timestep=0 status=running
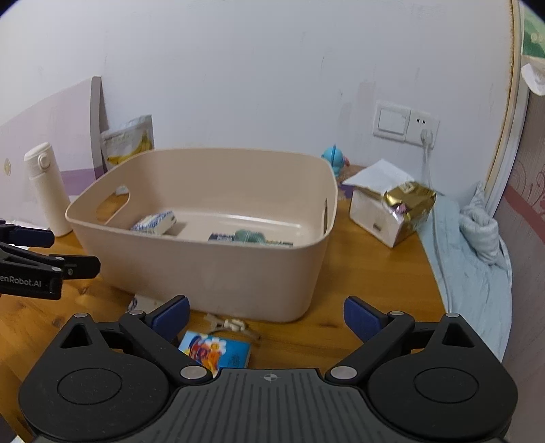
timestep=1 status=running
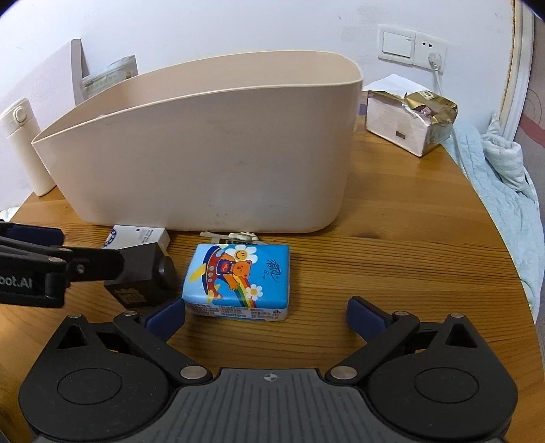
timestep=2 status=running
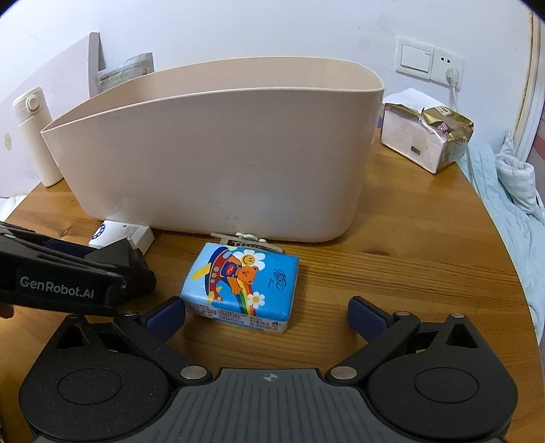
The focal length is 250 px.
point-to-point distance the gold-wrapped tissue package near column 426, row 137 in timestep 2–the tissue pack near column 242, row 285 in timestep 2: 281 mm
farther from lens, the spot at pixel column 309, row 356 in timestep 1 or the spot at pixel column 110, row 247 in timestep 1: the spot at pixel column 110, row 247 in timestep 1
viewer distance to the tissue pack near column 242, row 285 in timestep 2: 145 mm
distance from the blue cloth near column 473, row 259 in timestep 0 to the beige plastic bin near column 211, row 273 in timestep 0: 538 mm
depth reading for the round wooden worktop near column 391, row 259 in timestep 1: 178 mm
